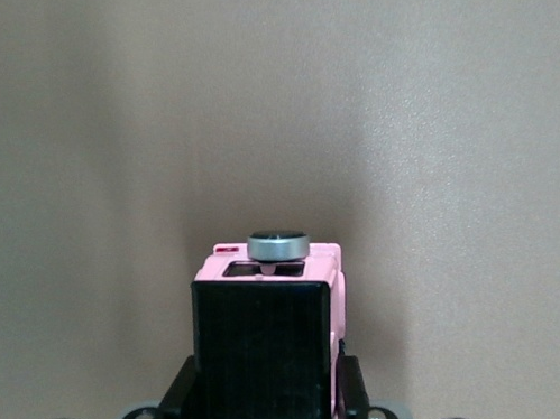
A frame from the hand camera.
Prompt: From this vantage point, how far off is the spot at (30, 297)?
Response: Approximately 188 millimeters

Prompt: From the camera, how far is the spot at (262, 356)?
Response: Approximately 125 millimeters

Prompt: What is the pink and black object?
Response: A boxy toy-like object

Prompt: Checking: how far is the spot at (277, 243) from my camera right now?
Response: Approximately 132 millimeters

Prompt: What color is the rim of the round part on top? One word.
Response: Silver

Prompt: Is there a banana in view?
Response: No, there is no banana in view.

